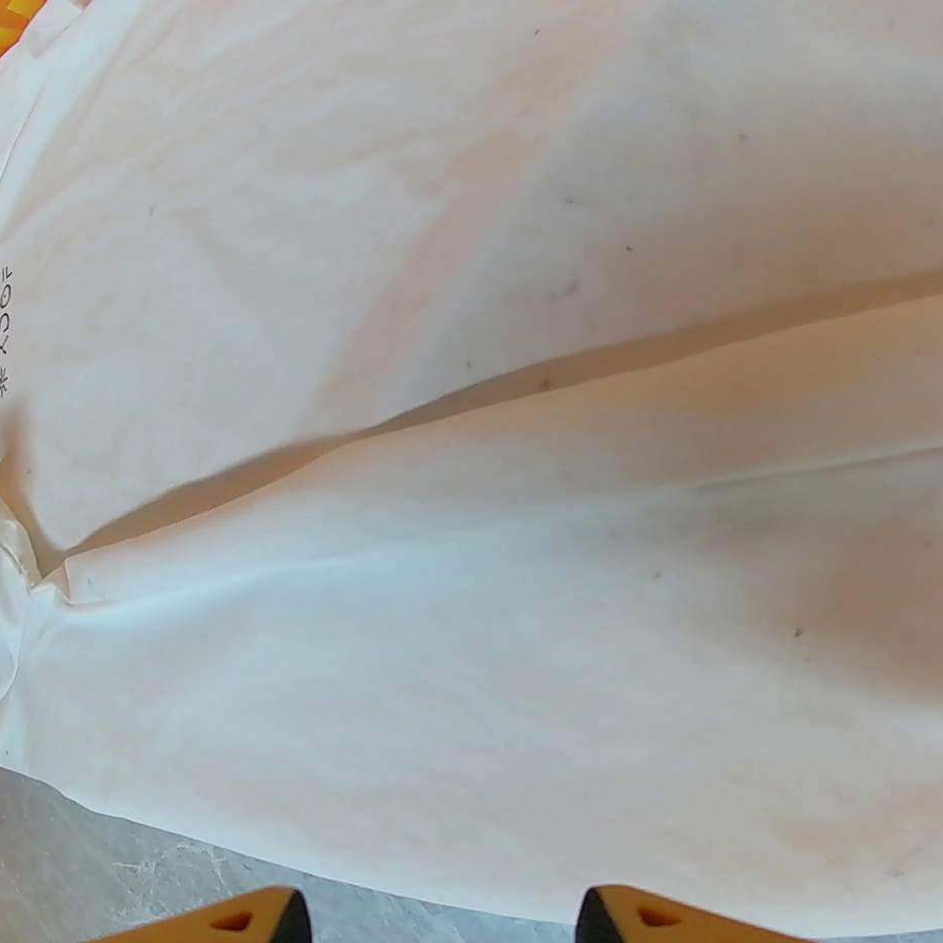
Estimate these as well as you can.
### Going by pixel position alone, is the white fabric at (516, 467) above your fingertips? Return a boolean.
True

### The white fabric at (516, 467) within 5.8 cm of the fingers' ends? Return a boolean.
False

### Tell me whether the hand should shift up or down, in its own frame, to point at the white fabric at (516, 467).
Up

